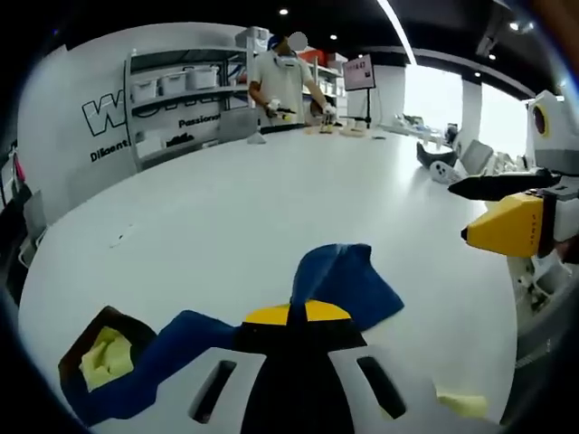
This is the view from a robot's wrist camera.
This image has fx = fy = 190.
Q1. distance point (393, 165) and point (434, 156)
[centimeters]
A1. about 17.3 cm

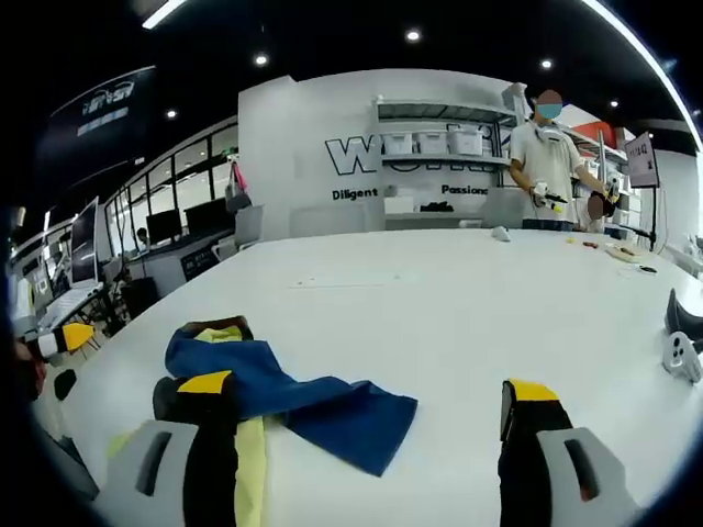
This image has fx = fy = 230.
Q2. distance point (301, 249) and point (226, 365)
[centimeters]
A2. about 69.1 cm

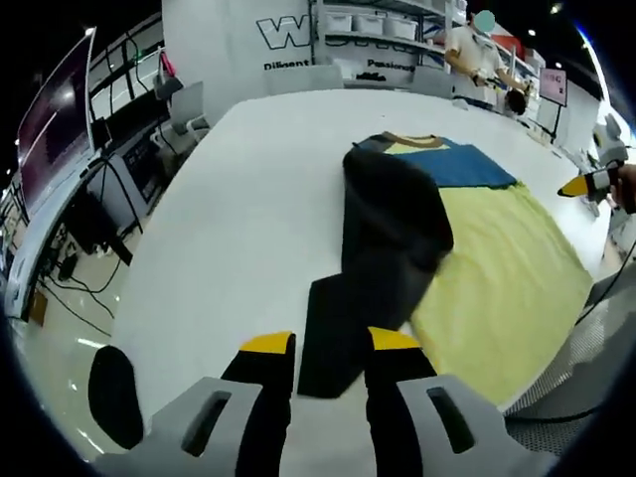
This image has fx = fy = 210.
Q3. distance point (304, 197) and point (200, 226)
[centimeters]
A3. about 12.8 cm

